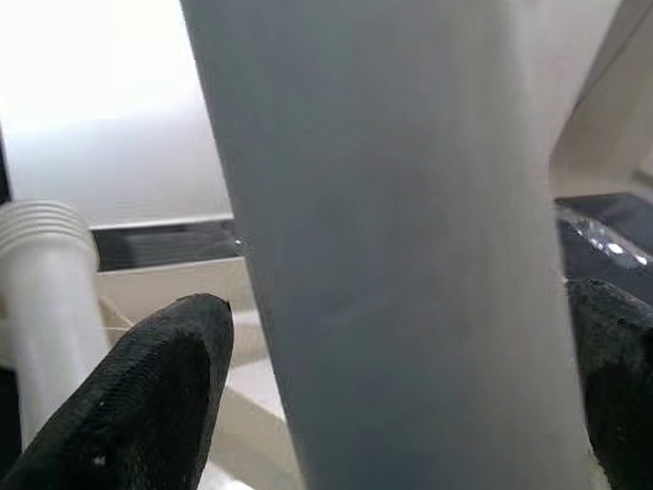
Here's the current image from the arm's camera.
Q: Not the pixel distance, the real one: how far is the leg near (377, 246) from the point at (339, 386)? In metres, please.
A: Approx. 0.019 m
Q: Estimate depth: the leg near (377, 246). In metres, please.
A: Approx. 0.060 m
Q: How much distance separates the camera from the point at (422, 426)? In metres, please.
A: Approx. 0.061 m
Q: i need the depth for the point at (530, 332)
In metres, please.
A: Approx. 0.064 m
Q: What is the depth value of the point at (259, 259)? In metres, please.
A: Approx. 0.073 m
